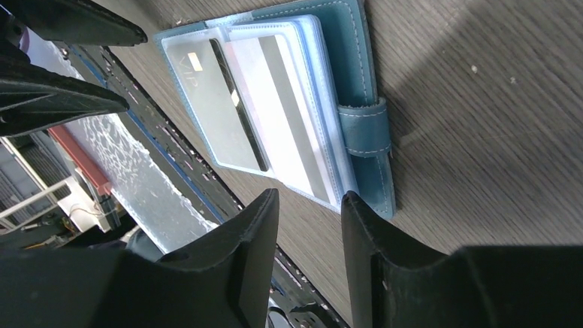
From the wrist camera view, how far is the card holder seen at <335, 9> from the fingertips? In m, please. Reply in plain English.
The card holder seen at <335, 9> lies roughly 0.079m from the fingertips.
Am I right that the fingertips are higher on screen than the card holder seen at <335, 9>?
No.
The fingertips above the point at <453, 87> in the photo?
No.
